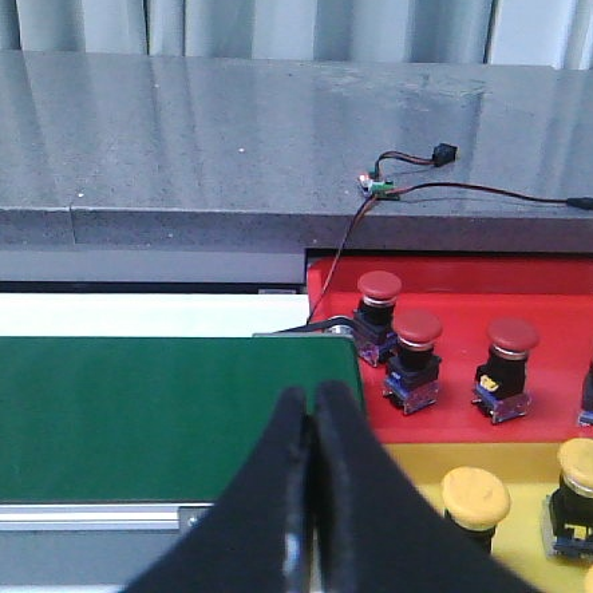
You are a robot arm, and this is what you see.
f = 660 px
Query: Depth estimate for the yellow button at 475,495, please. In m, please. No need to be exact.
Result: 0.36
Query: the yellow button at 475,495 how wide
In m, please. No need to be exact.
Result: 0.04
